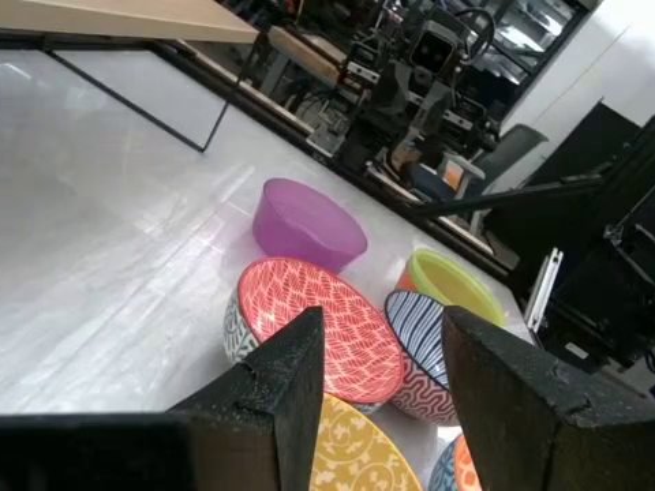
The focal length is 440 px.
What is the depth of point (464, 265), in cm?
77.9
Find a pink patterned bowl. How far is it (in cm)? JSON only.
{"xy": [414, 311], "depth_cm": 39.9}
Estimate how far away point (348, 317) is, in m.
0.33
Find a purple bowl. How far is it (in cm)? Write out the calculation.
Pixel: (304, 229)
Opposite edges: (256, 210), (366, 244)
Size in the image = √((366 - 256)² + (244 - 210)²) = 115 px
Real size ≈ 11.8 cm
Distance = focal length · real size / size in the image = 440 · 11.8 / 115 = 45.1 cm
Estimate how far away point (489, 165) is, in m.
2.73
